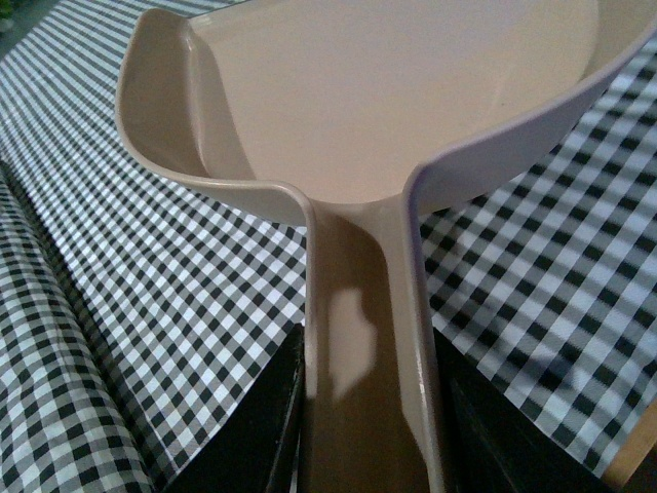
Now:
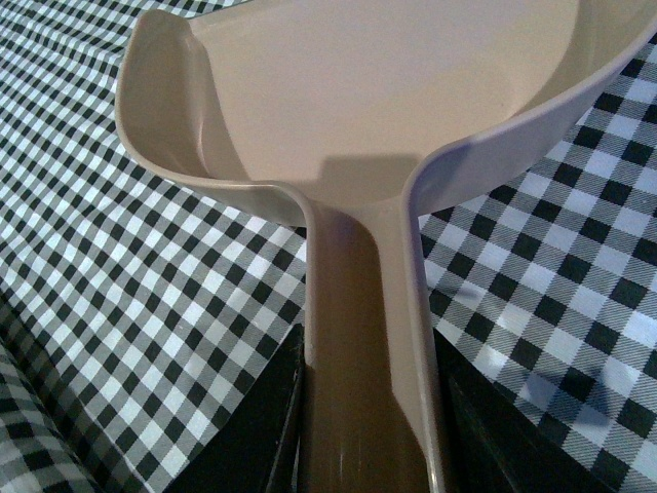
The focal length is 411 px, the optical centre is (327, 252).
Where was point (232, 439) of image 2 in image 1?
on the gripper
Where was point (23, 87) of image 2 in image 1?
[115, 156]
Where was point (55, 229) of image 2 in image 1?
[123, 261]
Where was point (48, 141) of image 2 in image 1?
[126, 197]
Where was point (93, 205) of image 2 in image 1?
[149, 248]
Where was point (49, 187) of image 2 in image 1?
[123, 230]
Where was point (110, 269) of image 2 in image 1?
[154, 292]
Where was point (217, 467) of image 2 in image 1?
on the gripper
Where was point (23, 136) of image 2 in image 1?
[110, 191]
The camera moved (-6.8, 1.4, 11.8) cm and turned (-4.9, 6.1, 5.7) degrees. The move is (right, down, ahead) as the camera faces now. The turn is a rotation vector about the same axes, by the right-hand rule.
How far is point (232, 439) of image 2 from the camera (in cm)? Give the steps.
Same point in image 1: it moves with the camera, so can't triangulate
Estimated depth ≈ 6.6 cm
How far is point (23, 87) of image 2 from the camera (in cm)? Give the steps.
Same point in image 1: (115, 156)
Lens distortion: small
With the camera's turn undone = (115, 156) rotated by (4.9, -6.1, -5.7) degrees = (39, 136)
Shift in y = 136 − 87 = 49 px
Pixels from centre = 136 − 252 = -116 px
Depth = (focal length × move down − pixels from centre × move ahead) / shift = (411 × 1.4 − (-116) × 11.8) / 49 = (575.4 − (-1368.8)) / 49 = 1944.2 / 49 = 39.7 cm
